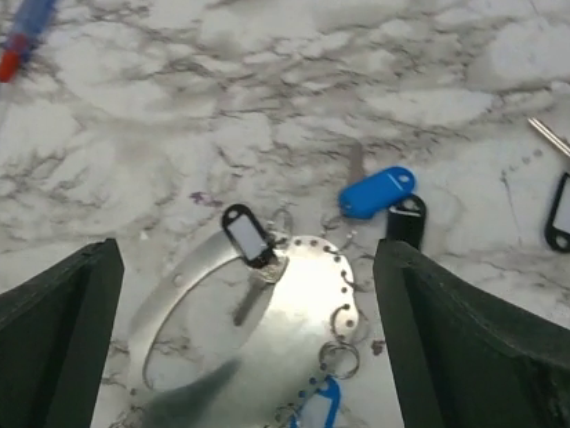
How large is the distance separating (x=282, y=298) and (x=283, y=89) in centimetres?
14.3

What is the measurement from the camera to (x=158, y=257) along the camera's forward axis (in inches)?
14.38

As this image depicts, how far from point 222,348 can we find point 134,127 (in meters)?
0.175

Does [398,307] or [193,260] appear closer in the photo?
[398,307]

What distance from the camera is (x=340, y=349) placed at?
31.7 centimetres

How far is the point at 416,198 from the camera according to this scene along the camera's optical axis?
12.78 inches

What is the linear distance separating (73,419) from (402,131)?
0.271m

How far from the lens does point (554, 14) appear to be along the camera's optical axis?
331 mm

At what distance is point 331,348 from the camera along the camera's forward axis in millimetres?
318

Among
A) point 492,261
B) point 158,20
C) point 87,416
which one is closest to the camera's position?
point 87,416

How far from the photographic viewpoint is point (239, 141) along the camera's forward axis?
370mm

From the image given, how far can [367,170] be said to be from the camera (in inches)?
13.37

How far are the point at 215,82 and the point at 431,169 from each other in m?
0.165

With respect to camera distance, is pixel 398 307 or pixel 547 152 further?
pixel 547 152

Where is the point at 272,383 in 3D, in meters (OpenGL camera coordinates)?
(-0.008, -0.099, -0.323)

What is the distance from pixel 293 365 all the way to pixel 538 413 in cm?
26.8

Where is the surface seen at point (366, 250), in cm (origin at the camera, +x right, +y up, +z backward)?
(4.8, -2.2, -32.8)

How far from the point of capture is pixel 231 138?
372 millimetres

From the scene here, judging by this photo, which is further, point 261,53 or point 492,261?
point 261,53

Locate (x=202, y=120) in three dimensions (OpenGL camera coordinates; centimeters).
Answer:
(-5.9, 6.7, -38.2)

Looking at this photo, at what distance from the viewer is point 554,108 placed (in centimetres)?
31.8

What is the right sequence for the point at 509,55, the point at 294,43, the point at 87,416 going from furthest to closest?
the point at 294,43 > the point at 509,55 > the point at 87,416

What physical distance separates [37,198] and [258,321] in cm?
20.2
